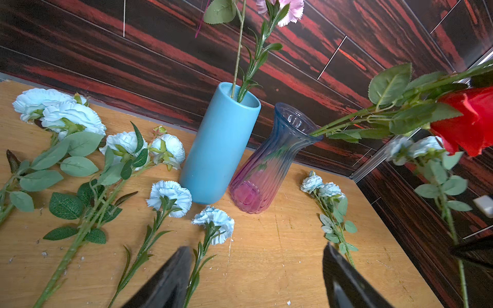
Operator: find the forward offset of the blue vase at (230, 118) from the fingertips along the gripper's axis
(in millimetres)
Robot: 182 millimetres
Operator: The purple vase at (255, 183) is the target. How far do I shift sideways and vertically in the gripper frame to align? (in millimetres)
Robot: right by 7 millimetres and down by 115 millimetres
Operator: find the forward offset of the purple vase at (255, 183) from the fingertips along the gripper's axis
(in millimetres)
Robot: 224 millimetres
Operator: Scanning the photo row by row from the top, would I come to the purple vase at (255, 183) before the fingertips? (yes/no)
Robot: yes
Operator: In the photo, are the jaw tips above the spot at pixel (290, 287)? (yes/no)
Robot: yes
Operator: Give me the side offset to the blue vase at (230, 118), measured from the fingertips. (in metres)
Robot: left by 0.032 metres
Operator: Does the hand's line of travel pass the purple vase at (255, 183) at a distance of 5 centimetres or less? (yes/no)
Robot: no
